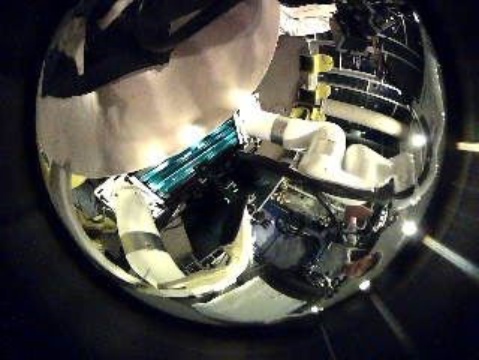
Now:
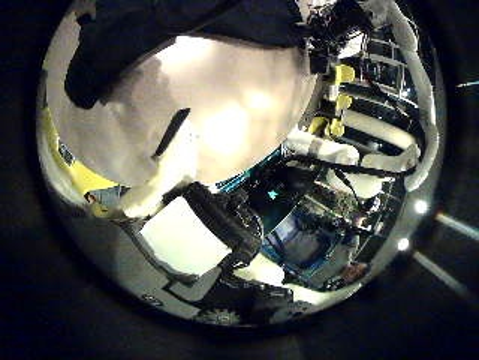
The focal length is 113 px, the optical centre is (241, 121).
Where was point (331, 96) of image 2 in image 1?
[310, 86]
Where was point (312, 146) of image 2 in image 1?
[275, 129]
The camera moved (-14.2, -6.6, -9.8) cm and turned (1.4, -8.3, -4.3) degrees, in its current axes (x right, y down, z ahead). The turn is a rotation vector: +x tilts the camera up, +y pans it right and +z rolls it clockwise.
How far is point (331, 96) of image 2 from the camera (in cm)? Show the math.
In image 1: (310, 86)
Lens distortion: too large to triangulate
Estimated depth ~ 291.7 cm
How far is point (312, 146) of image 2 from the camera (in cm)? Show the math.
In image 1: (275, 129)
Lens distortion: too large to triangulate
Estimated depth ~ 40.0 cm
